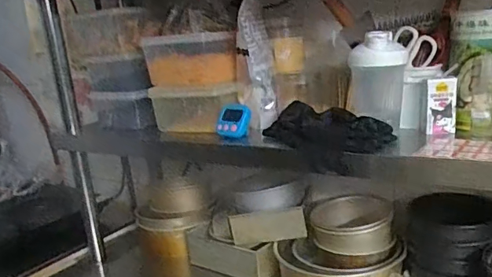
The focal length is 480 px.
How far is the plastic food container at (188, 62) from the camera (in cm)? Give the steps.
Edge pixels: (145, 61), (236, 53)
True span ≈ 17.5 cm
Span in pixels = √((236 − 145)² + (61 − 53)²) = 91 px
Depth = focal length × true span ÷ span in pixels = 480 × 17.5 ÷ 91 = 92.3 cm
